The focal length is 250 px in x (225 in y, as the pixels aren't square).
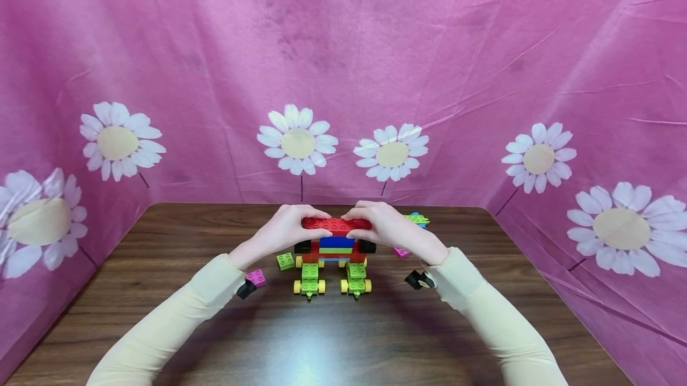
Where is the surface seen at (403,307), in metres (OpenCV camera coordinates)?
(0.132, 0.253, 0.496)

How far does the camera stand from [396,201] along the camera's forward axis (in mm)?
748

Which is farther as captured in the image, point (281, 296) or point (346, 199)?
point (346, 199)

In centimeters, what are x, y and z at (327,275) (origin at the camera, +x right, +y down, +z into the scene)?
(-2.4, 20.3, 54.8)

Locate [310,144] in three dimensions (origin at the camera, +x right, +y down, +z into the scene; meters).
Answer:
(-0.064, -0.126, 0.579)

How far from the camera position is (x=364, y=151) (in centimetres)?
59.5

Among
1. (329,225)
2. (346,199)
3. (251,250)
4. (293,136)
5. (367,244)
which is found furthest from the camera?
(346,199)

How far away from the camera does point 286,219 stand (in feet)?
1.254

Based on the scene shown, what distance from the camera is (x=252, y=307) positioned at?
46.9 centimetres

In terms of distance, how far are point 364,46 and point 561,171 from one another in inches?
20.40

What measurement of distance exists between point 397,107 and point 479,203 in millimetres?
482

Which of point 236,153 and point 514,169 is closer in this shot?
point 236,153

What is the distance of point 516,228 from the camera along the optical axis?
2.194 feet

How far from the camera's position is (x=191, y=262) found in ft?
1.796

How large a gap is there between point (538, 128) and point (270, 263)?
0.725 metres

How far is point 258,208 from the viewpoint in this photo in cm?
68.1

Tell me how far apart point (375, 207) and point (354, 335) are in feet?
0.887

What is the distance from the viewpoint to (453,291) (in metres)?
0.344

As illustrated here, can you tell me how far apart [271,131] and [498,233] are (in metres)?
0.685

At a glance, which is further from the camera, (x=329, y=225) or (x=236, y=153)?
(x=236, y=153)

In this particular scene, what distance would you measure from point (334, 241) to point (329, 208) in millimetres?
313

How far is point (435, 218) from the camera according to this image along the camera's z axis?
739 mm

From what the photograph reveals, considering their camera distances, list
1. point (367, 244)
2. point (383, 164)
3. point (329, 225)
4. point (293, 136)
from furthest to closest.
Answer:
point (383, 164)
point (293, 136)
point (367, 244)
point (329, 225)
